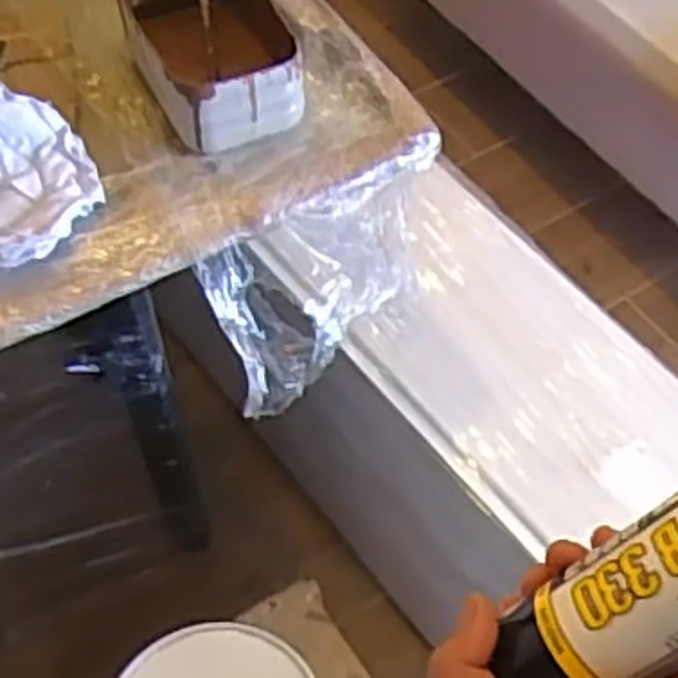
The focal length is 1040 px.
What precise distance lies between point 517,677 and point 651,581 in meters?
0.068

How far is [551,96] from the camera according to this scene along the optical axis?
1.607 meters

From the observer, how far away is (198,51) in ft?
2.941

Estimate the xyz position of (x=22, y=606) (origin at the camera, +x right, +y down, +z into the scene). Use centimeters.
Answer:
(-39.5, 33.6, 131.1)

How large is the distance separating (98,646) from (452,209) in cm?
71.0

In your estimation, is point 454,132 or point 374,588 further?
point 454,132

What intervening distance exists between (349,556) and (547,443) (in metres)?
0.449

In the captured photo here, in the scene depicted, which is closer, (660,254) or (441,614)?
(441,614)

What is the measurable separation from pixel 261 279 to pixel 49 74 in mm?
275

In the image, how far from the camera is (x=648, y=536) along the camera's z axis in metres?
0.343

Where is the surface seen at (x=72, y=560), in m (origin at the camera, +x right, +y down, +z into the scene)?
(-0.336, 0.281, 1.328)

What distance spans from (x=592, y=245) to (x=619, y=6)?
0.366m

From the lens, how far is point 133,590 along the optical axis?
1.334m

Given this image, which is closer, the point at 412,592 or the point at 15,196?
the point at 15,196

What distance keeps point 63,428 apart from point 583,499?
53.9cm

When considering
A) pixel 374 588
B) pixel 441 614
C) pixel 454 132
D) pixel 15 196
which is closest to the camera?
pixel 15 196

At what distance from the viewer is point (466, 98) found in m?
1.956

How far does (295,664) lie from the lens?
826mm

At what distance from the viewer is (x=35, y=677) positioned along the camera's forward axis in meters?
1.291

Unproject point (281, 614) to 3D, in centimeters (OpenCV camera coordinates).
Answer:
(-5.8, 28.0, 104.8)

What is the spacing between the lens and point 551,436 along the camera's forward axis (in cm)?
100.4

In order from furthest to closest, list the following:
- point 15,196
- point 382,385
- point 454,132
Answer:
point 454,132 → point 382,385 → point 15,196

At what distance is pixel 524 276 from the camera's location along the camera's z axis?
3.572 feet
